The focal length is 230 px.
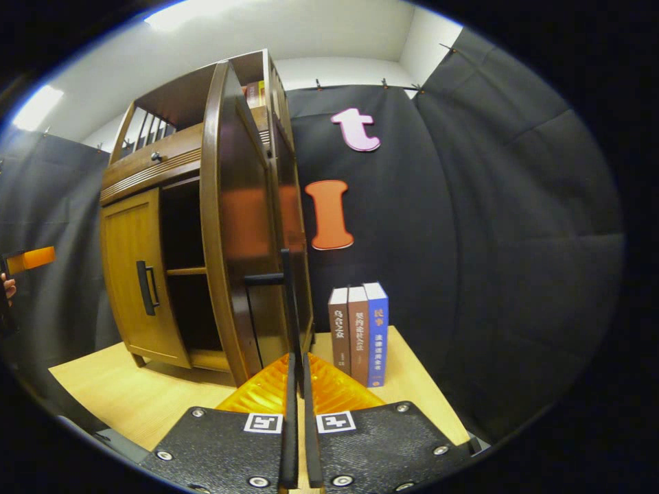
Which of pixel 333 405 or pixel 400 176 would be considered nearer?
pixel 333 405

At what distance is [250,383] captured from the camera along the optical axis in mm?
92

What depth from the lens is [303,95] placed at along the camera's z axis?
850mm

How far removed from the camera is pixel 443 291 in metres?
0.819

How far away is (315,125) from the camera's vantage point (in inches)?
33.23

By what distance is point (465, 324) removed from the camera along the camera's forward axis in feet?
2.554

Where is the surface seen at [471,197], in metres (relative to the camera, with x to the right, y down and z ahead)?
(0.579, -0.219, 0.725)

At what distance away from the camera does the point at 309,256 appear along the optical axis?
84.7cm

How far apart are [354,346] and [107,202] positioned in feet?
2.644

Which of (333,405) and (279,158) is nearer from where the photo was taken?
(333,405)

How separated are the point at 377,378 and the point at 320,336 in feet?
1.243

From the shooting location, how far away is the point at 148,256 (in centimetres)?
38.9

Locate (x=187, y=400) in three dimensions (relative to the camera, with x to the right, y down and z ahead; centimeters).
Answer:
(-33.8, 45.5, 34.1)

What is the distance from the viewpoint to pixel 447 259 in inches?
32.30

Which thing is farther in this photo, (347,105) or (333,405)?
(347,105)

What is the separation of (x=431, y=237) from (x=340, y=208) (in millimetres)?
393

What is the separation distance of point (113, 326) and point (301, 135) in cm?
153.8
